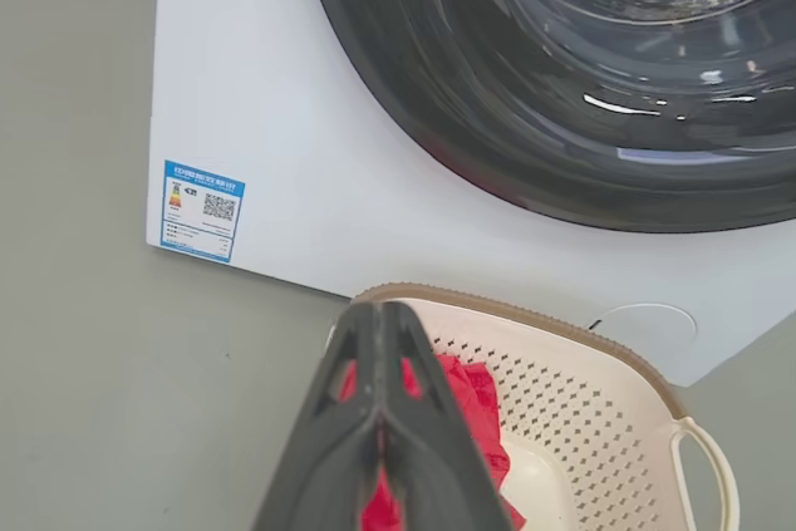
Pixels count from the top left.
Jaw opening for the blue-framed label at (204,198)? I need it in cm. 6.9cm
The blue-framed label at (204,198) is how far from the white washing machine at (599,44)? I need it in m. 0.348m
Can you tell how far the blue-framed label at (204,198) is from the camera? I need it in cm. 54.5cm
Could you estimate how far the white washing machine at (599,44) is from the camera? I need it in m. 0.427m
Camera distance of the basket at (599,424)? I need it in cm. 54.3cm
